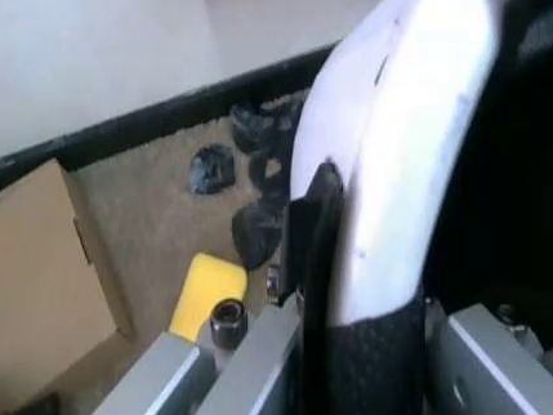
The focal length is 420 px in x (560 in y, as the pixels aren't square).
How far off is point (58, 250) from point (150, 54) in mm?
191

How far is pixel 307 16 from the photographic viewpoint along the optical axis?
1.637 ft

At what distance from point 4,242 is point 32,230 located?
0.030 metres

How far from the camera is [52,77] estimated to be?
1.456ft

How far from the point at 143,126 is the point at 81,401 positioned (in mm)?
254

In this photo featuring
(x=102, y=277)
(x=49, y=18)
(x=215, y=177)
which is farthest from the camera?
(x=215, y=177)

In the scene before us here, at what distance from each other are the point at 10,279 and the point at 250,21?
0.338 m

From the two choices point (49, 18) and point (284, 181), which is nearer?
point (49, 18)

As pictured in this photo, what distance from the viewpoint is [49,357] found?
44.0 cm

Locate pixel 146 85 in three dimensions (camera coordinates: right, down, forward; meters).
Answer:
(-0.154, -0.109, 0.504)

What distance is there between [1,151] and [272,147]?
1.064ft

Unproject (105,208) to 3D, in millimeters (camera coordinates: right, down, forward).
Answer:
(-219, 0, 550)

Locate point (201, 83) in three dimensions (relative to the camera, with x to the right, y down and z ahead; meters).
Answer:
(-0.094, -0.119, 0.535)

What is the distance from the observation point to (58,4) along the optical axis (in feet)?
1.245

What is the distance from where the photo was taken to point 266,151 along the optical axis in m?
0.565

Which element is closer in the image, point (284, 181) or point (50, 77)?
point (50, 77)

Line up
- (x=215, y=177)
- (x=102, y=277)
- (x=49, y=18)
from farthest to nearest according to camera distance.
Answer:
(x=215, y=177), (x=102, y=277), (x=49, y=18)

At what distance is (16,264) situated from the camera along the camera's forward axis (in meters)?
0.472

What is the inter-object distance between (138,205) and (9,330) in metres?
0.171

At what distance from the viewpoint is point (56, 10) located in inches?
15.13

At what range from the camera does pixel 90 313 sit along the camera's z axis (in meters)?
0.453

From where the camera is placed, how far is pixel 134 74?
0.482 meters

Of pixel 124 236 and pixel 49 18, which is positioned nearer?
pixel 49 18
